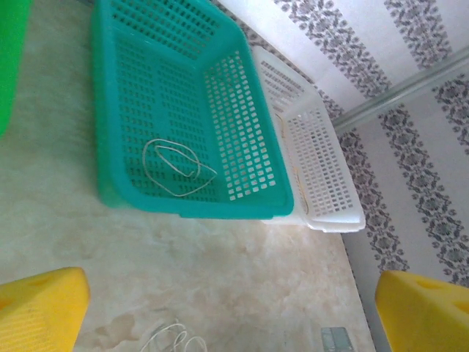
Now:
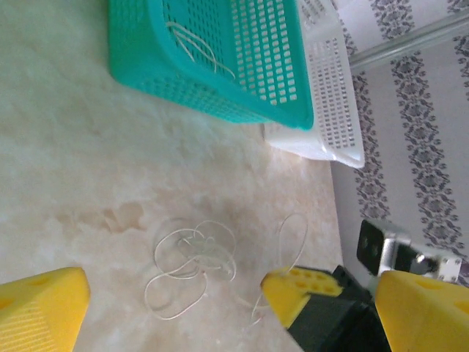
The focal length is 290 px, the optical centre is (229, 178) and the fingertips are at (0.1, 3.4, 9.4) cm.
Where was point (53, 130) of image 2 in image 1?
[49, 264]
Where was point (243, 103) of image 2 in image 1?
[210, 215]
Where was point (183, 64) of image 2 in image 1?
[147, 205]
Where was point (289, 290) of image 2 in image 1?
out of view
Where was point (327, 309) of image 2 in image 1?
out of view
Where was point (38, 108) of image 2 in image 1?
[36, 248]
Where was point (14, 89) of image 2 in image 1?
[16, 237]
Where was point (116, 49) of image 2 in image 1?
[103, 180]
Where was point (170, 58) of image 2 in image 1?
[134, 204]
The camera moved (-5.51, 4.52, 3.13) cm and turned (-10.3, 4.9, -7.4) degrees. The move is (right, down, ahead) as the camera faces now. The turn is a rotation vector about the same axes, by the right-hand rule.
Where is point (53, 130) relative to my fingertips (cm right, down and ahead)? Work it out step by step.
In image 1: (49, 264)
Lens distortion: small
Without the rotation = (49, 264) rotated by (10.3, -4.9, 7.4) degrees = (12, 187)
Disparity in y = 187 - 130 = 57 px
Pixels from centre = 187 - 178 = 9 px
Depth = (focal length · move down - pixels from centre · move ahead) / disparity = (290 · 4.52 - 9 · 3.13) / 57 = (1310.8 - 28.17) / 57 = 1282.63 / 57 = 22.5 cm
Right of the camera = (x - centre x) · depth / focal length = (53 - 229) · 22.5 / 290 = -13.7 cm
Down from the camera = (y - centre y) · depth / focal length = (130 - 178) · 22.5 / 290 = -3.7 cm
From the fingertips = (right, down, depth) - fingertips = (-13.7, -3.7, 22.5) - (0.1, 3.4, 9.4) = (-13.8, -7.1, 13.1) cm
Between the fingers? no
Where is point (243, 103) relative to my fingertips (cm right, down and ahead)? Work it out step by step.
In image 1: (210, 215)
Lens distortion: small
Without the rotation = (210, 215) rotated by (10.3, -4.9, 7.4) degrees = (184, 158)
Disparity in x = 184 - 243 = -59 px
Pixels from centre = 184 - 229 = -45 px
Depth = (focal length · move right - pixels from centre · move ahead) / disparity = (290 · (-5.51) - (-45) · 3.13) / (-59) = (-1597.9 - (-140.85)) / (-59) = -1457.05 / (-59) = 24.7 cm
Right of the camera = (x - centre x) · depth / focal length = (243 - 229) · 24.7 / 290 = 1.2 cm
Down from the camera = (y - centre y) · depth / focal length = (103 - 178) · 24.7 / 290 = -6.4 cm
From the fingertips = (right, down, depth) - fingertips = (1.2, -6.4, 24.7) - (0.1, 3.4, 9.4) = (1.1, -9.8, 15.3) cm
Between the fingers? no
